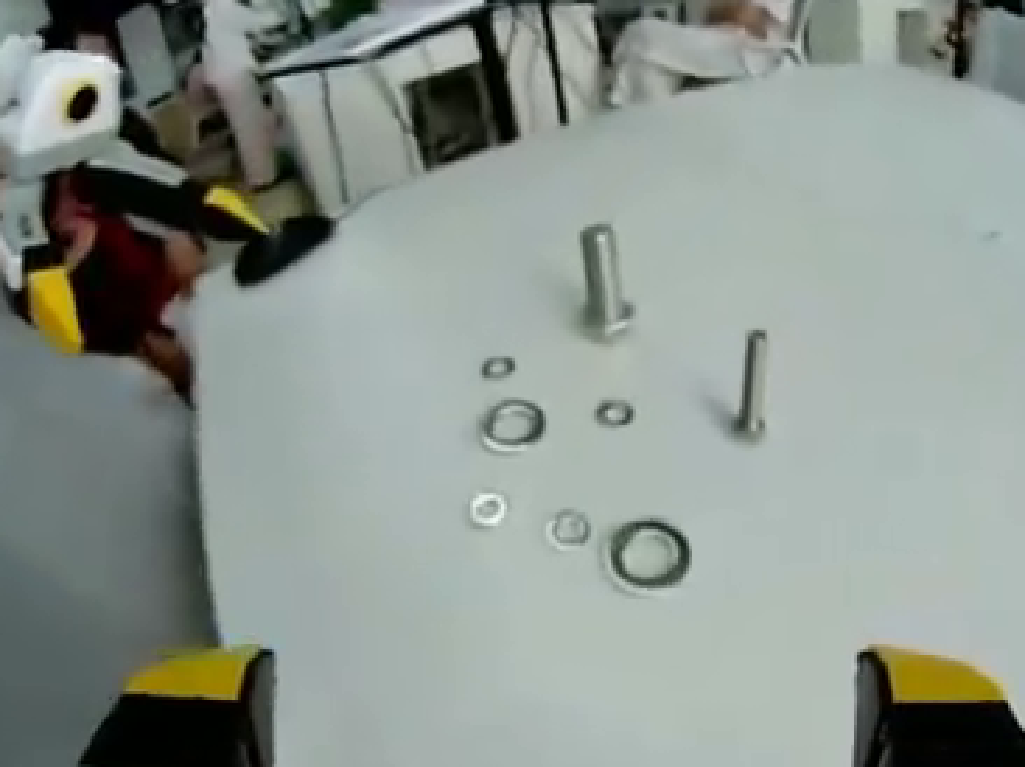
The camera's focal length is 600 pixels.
Depth estimate for the small washer at column 648, row 527, please.
A: 23.4 inches B: 9.6 inches C: 6.1 inches D: 15.0 inches
B
Would you mind estimating how wide the small washer at column 648, row 527 is?
A: 2.5 inches B: 1.3 inches C: 0.4 inches D: 0.7 inches
B
